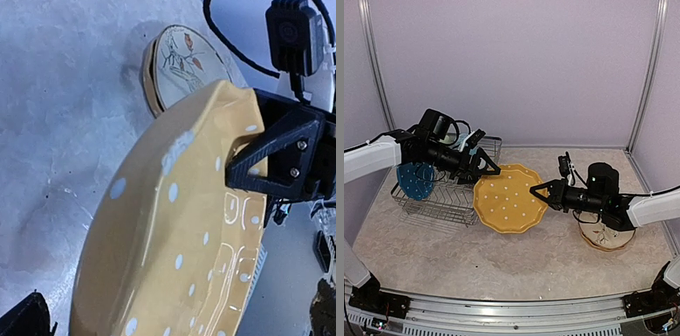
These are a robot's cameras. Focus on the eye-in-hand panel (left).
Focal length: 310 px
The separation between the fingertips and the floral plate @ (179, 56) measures 426 mm.
